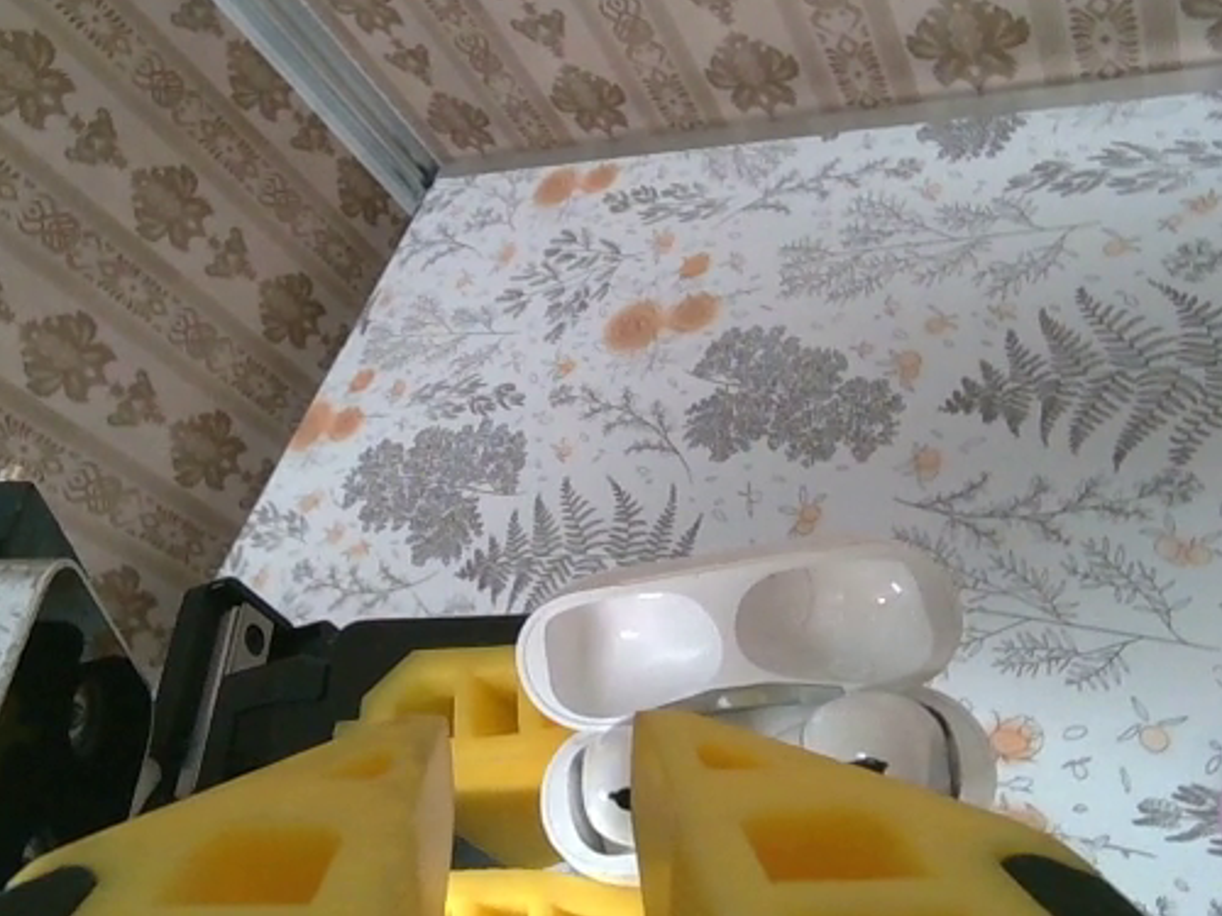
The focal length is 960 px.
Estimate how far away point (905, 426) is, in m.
0.475
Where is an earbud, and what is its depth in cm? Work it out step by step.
Location: (883, 734)
Endpoints: (817, 710), (947, 753)
Apparent span = √((947 − 817)² + (753 − 710)²) = 137 px
Actual span ≈ 1.7 cm
Distance from the camera = focal length × actual span / apparent span = 960 × 1.7 / 137 = 11.9 cm
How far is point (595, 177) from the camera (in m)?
0.728
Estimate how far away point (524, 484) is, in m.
0.591
